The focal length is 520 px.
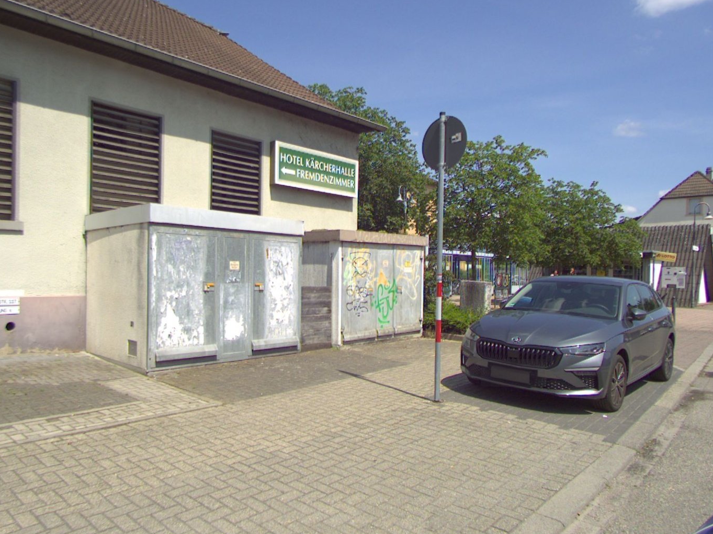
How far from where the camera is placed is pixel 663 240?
30.5 metres

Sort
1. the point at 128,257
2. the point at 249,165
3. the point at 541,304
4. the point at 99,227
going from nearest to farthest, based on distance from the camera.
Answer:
the point at 128,257 → the point at 99,227 → the point at 541,304 → the point at 249,165

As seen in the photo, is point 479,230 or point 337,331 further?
point 479,230

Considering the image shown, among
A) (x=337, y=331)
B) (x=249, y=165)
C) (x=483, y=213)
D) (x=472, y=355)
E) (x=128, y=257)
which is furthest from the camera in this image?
(x=483, y=213)

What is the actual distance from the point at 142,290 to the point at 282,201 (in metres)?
5.13

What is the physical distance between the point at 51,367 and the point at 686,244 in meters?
31.4

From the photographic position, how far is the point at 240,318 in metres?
7.83

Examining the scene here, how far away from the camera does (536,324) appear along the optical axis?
20.6 ft

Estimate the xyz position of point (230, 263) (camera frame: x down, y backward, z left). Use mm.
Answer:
(-60, -7700, 1915)

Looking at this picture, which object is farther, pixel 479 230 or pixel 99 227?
pixel 479 230

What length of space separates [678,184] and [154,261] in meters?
57.8

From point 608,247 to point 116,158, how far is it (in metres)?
22.1

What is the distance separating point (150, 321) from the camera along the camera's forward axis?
6.67 meters

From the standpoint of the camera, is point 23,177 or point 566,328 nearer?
point 566,328

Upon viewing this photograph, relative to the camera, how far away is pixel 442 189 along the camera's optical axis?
20144mm

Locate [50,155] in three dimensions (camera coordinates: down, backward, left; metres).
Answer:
(-1.70, -7.69, 4.81)

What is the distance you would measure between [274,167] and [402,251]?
10.6 feet

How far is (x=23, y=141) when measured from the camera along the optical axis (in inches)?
291

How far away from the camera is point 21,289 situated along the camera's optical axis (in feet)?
24.2

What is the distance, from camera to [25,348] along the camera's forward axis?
7371 millimetres

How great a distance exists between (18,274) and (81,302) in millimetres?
1038

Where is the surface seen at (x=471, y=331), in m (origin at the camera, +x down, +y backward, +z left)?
(0.80, -6.86, -1.44)

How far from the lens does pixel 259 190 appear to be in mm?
11008
